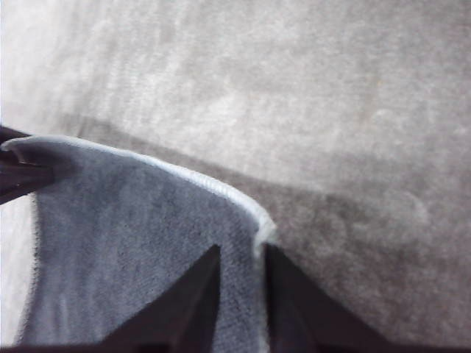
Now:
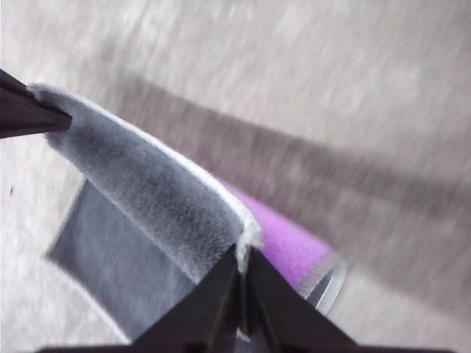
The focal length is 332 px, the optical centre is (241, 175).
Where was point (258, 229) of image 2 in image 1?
moved
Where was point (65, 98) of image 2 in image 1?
moved
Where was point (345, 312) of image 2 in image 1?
out of view
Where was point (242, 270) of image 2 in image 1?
on the gripper
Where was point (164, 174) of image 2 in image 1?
moved
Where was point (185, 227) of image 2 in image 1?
moved
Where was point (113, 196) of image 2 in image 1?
moved
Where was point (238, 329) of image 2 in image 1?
on the gripper
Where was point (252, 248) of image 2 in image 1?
on the gripper
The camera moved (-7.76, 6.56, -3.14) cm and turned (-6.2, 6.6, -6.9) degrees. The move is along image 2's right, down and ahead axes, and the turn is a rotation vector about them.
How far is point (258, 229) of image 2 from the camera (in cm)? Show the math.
In image 1: it moved, so can't triangulate
Estimated depth ≈ 11.8 cm
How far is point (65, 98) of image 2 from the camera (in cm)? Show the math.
In image 1: it moved, so can't triangulate
Estimated depth ≈ 19.2 cm
